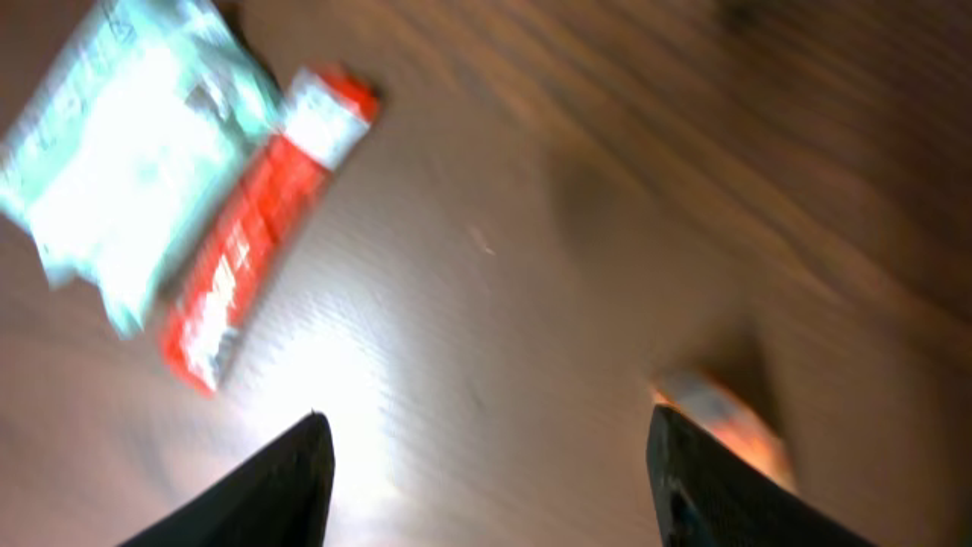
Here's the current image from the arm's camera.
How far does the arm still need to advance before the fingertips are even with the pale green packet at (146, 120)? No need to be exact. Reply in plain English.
13 centimetres along the approach axis.
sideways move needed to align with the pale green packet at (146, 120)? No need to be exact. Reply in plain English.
13 centimetres to the left or so.
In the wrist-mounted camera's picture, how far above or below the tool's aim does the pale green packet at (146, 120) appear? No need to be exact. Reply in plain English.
Approximately 4 centimetres up.
